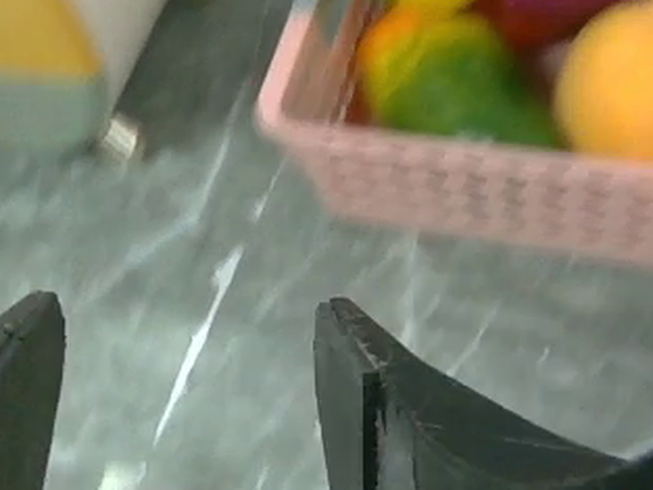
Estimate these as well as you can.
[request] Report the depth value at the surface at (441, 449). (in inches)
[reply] 3.1 in.
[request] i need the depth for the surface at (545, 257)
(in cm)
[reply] 37.0 cm.
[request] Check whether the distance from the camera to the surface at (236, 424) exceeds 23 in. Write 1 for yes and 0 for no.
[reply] 0
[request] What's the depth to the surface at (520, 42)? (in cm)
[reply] 36.8 cm.
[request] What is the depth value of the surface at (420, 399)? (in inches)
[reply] 3.7 in.
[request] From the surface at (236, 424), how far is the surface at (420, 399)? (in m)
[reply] 0.279 m.
